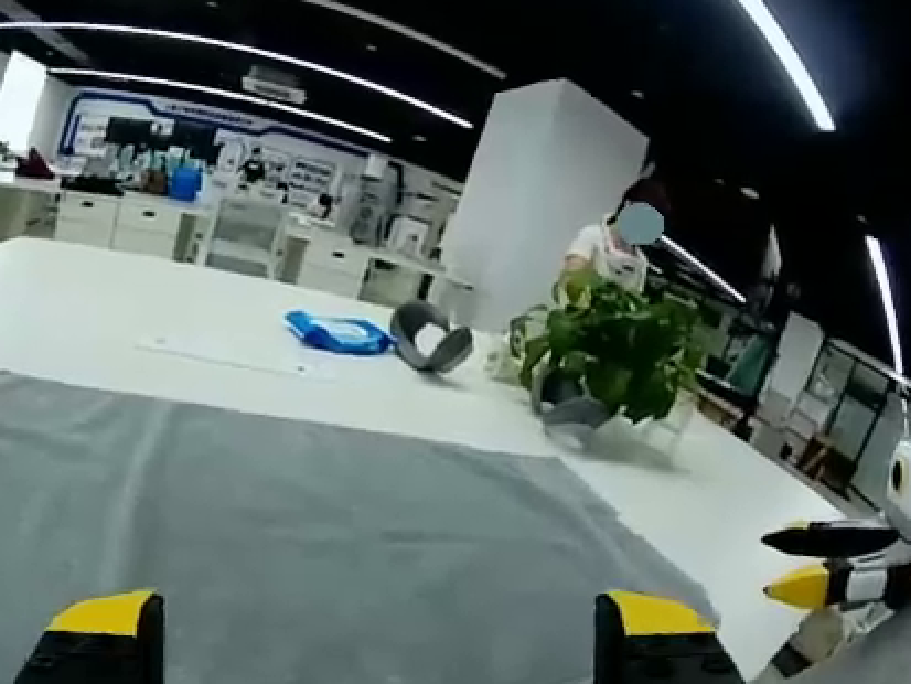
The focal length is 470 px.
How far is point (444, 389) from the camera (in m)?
0.770
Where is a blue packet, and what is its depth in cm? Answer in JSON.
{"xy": [329, 334], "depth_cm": 76.1}
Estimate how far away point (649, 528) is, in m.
0.516
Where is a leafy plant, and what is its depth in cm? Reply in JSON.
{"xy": [623, 345], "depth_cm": 72.7}
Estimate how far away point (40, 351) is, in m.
0.412
